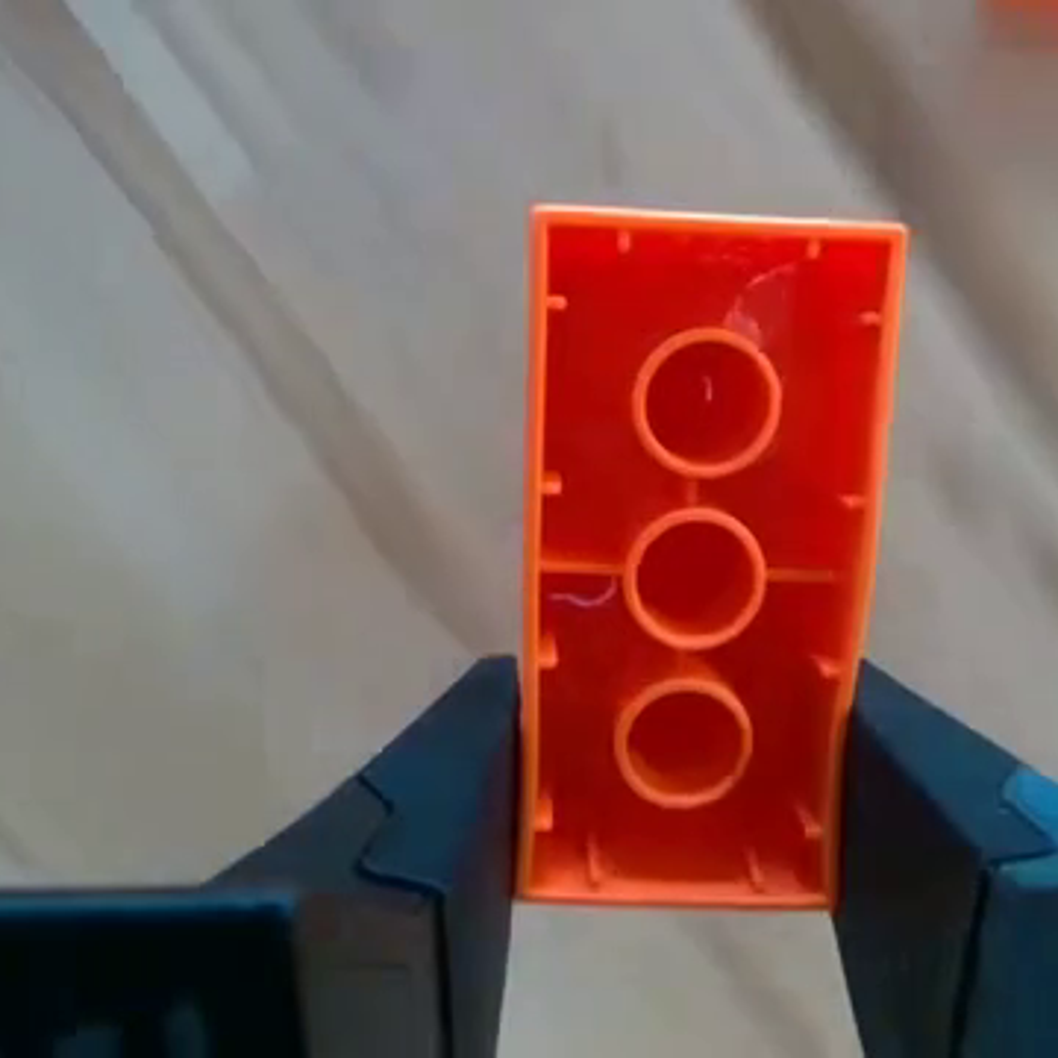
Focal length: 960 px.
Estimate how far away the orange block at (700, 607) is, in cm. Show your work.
Real size ≈ 6.1 cm
Edges: (687, 903), (719, 219)
Size in pixels = sqrt((719 - 687)^2 + (903 - 219)^2) = 685 px
Depth = focal length * real size / size in pixels = 960 * 6.1 / 685 = 8.5 cm
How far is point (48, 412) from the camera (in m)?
0.149
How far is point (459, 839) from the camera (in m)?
0.067
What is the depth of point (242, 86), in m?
0.147
